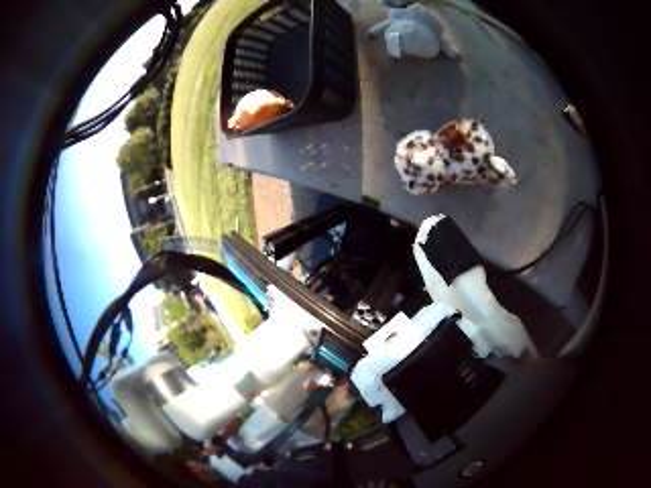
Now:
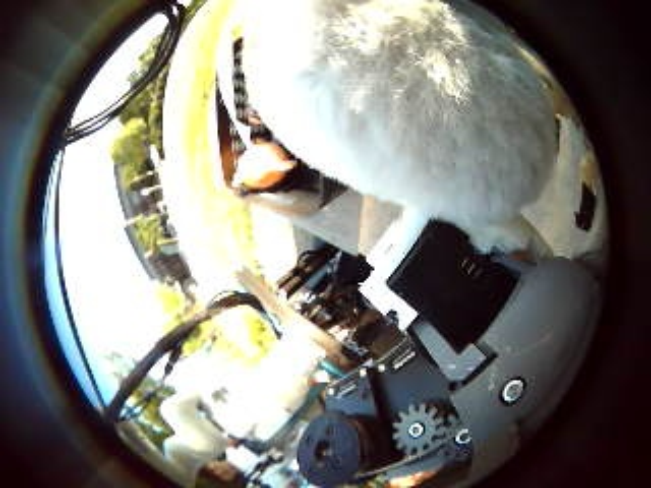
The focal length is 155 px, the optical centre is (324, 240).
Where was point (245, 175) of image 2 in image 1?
[241, 111]
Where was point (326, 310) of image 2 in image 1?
[328, 289]
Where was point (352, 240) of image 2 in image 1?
[355, 184]
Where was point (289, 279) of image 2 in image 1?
[281, 234]
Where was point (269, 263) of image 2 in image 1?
hidden
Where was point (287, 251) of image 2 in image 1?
hidden
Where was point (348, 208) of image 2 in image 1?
[351, 142]
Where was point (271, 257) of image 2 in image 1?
hidden
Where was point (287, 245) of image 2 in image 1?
hidden
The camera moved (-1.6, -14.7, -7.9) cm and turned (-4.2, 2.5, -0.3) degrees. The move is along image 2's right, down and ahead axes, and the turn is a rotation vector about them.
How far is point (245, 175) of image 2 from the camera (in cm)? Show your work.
Match in image 1: (241, 111)
Lens distortion: too large to triangulate
Depth by eye ≈ 29.1 cm
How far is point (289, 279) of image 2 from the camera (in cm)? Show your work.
Match in image 1: (281, 234)
Lens distortion: small
Without the rotation = (281, 234) rotated by (4.2, -2.5, 0.3) degrees = (273, 222)
Shift in y = 222 - 279 = -57 px
Pixels from centre = 222 - 240 = -18 px
Depth = (focal length · move down - pixels from centre · move ahead) / shift = (155 · (-14.7) - (-18) · (-7.9)) / (-57) = (-2278.5 - 142.2) / (-57) = -2420.7 / (-57) = 42.5 cm
